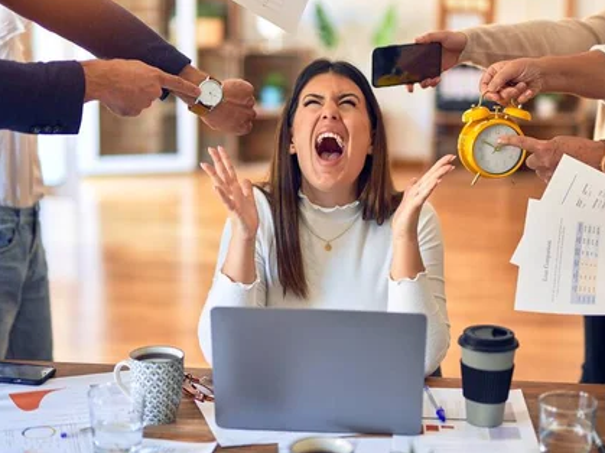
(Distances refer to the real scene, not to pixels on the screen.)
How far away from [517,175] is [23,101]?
668 cm

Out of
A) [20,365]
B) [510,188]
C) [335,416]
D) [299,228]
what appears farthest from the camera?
[510,188]

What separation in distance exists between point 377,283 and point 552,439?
2.27ft

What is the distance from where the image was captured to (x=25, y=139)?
259 cm

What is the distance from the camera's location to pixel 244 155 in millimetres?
8607

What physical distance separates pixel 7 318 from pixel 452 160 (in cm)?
127

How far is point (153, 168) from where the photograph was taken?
8218mm

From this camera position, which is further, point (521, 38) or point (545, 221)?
point (521, 38)

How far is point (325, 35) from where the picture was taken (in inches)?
320

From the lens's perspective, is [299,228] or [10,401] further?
[299,228]

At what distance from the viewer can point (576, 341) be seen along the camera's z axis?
4260 millimetres

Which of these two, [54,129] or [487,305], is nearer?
[54,129]

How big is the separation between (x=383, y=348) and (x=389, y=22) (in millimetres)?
6859

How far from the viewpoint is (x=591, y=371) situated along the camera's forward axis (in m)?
2.73

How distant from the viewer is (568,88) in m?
2.18

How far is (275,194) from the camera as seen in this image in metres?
2.15

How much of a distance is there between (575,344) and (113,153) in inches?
198

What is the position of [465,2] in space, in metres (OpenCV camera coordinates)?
(1.38, -1.90, 8.31)

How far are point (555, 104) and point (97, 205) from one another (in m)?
3.99

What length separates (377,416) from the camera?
59.2 inches

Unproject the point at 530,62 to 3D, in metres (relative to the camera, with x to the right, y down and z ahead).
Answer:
(0.49, -0.35, 2.12)

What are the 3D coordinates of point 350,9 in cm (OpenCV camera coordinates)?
(40, -184, 833)

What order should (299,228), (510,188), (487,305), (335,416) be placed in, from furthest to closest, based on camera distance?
(510,188) → (487,305) → (299,228) → (335,416)
